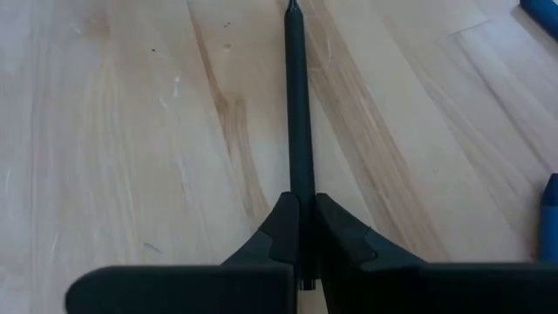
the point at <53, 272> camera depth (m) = 0.085
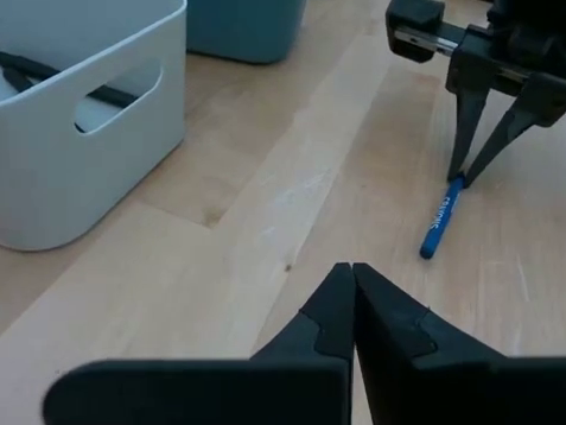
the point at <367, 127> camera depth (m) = 0.279
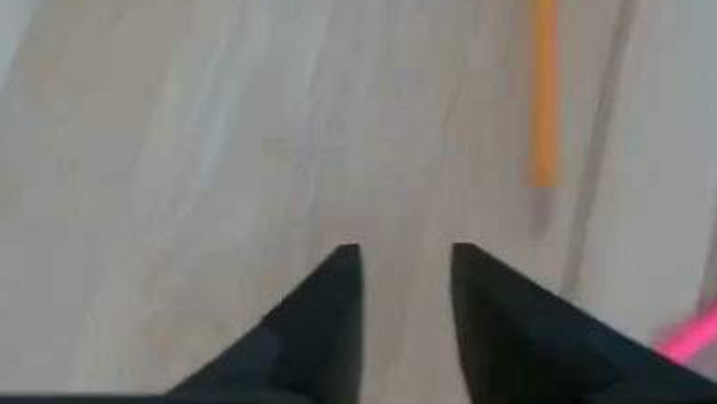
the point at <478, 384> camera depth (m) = 0.092
